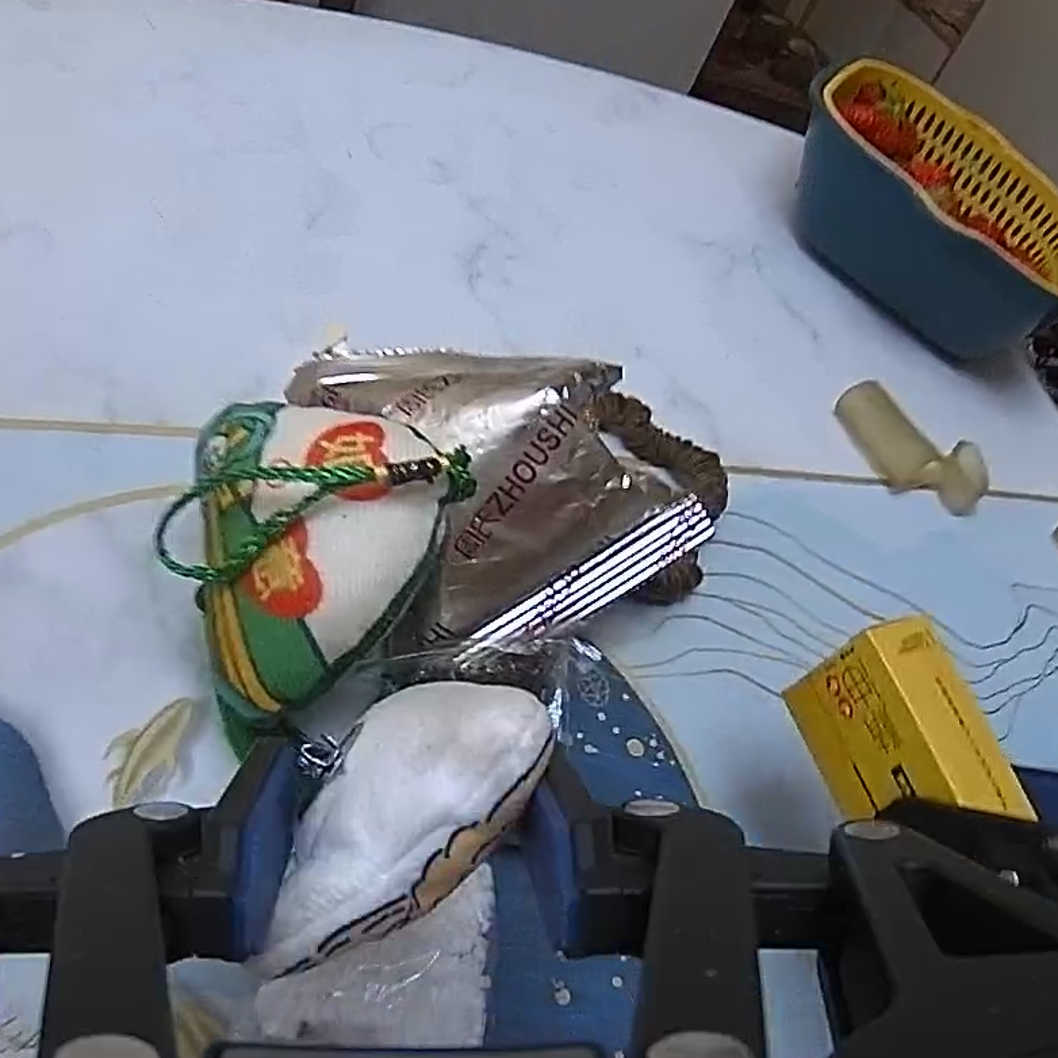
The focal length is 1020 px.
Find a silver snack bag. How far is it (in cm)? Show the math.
Location: (547, 539)
Endpoints: (448, 350), (576, 619)
Apparent size = sqrt((576 - 448)^2 + (619 - 350)^2) = 298 px
Real size ≈ 8.0 cm
Distance = focal length * real size / apparent size = 1020 * 8.0 / 298 = 27.4 cm
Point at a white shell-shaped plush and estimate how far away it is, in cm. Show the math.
Location: (441, 765)
Endpoints: (333, 952), (486, 685)
Apparent size = sqrt((486 - 333)^2 + (952 - 685)^2) = 308 px
Real size ≈ 4.1 cm
Distance = focal length * real size / apparent size = 1020 * 4.1 / 308 = 13.6 cm
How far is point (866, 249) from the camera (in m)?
0.437
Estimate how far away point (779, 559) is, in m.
0.340
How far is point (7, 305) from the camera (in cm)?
31.4
